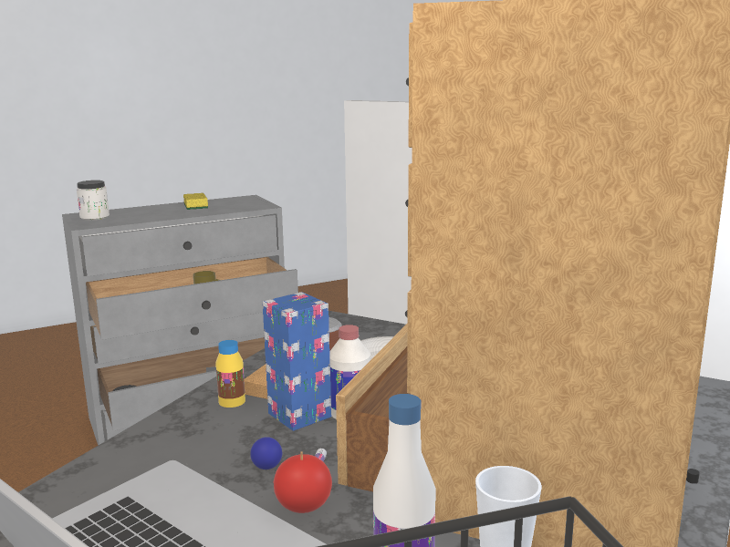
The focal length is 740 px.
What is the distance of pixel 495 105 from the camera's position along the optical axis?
716mm

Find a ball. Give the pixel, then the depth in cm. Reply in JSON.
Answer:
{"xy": [265, 453], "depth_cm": 98.3}

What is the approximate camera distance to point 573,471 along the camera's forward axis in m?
0.790

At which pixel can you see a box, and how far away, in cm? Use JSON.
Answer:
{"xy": [297, 359], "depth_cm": 107.9}

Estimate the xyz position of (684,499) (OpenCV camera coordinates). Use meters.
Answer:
(0.399, 0.282, 0.928)

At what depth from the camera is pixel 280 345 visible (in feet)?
3.558

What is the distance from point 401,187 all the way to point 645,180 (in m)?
0.907

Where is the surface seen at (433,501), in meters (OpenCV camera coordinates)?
(0.065, 0.217, 0.705)

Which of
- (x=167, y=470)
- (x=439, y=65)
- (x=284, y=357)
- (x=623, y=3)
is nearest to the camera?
(x=623, y=3)

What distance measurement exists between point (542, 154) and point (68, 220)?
1.946m

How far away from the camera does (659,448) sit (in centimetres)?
74.7

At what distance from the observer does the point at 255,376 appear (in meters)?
1.229

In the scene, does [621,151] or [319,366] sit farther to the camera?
[319,366]

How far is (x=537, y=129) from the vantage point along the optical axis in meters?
0.707

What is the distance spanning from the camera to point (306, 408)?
1.110 m

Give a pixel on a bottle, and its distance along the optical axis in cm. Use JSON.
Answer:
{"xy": [404, 475], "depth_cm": 68.8}

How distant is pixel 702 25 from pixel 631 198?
0.158m

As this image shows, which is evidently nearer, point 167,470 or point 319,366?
point 167,470

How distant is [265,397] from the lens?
120.6cm

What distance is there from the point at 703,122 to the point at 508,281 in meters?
0.232
